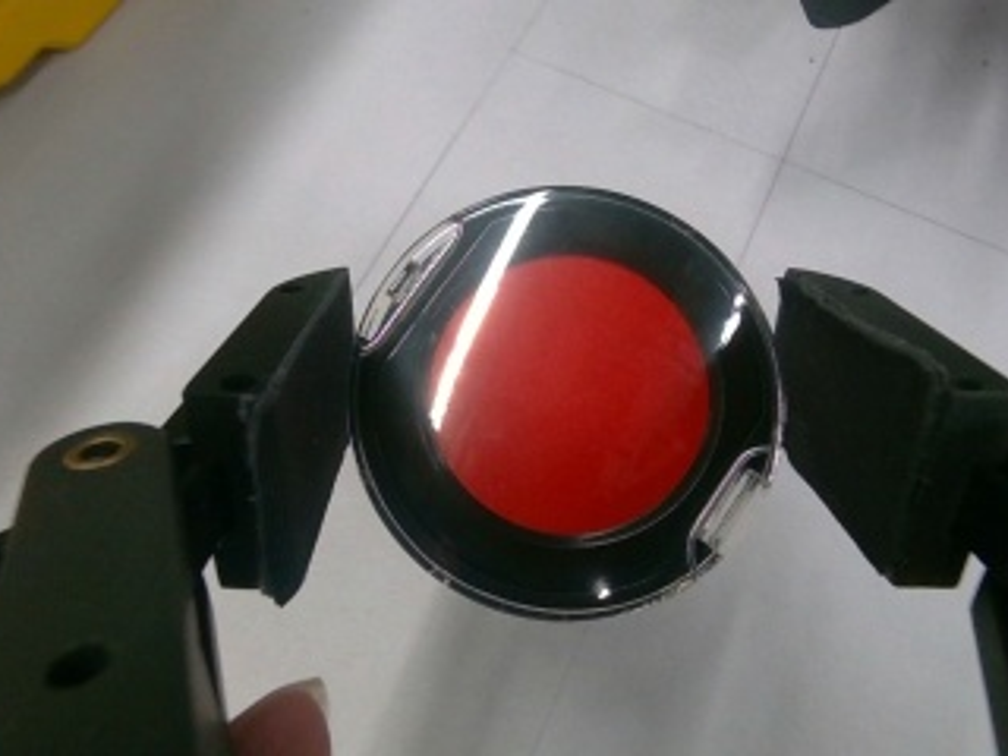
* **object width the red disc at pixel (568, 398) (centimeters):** 4
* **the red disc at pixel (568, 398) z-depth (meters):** 0.09
